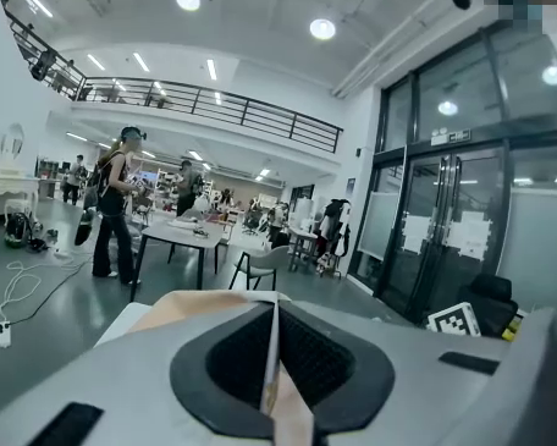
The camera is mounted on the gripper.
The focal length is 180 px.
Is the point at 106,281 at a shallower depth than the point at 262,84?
yes

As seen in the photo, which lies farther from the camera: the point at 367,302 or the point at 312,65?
the point at 312,65

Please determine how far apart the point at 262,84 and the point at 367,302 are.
5.34 metres

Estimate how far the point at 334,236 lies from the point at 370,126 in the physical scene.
2.54 metres

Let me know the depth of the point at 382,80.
3.11 metres

